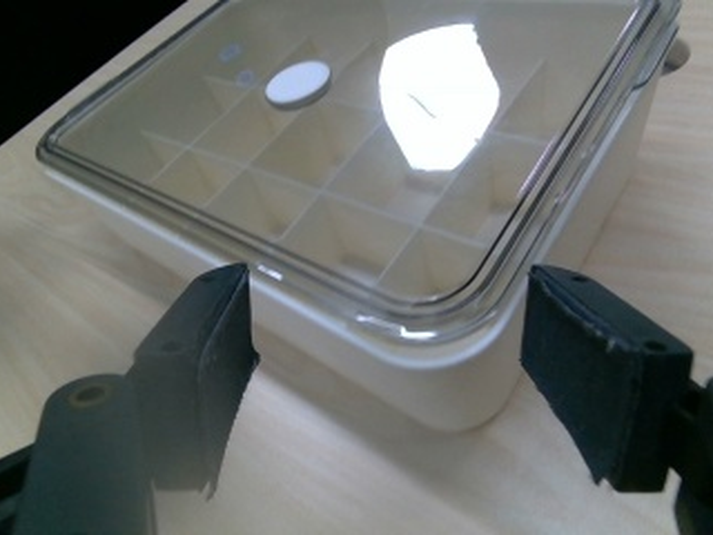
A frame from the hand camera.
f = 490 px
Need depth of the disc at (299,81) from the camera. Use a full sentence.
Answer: Looking through the camera, the disc at (299,81) is about 24.3 cm away.
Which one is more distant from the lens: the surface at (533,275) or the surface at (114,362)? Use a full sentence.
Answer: Looking at the surface at (533,275) and the surface at (114,362), the one further back is the surface at (114,362).
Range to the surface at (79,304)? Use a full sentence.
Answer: The z-distance from the camera to the surface at (79,304) is 31.4 cm.
